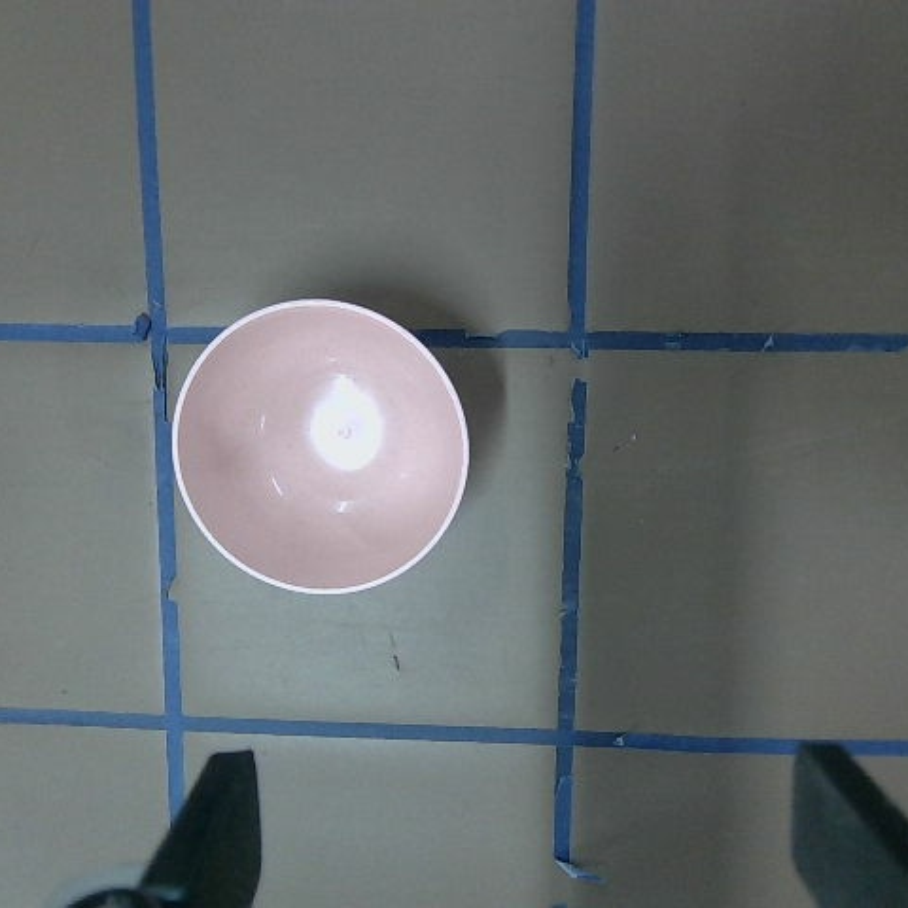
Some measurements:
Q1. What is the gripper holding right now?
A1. Nothing

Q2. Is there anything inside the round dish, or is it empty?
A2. It is empty.

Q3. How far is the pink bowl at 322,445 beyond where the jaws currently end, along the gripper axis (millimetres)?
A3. ~344 mm

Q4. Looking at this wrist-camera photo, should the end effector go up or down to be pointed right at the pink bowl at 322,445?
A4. up

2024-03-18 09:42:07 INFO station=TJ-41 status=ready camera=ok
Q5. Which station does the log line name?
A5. TJ-41

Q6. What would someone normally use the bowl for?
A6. Holding or serving food

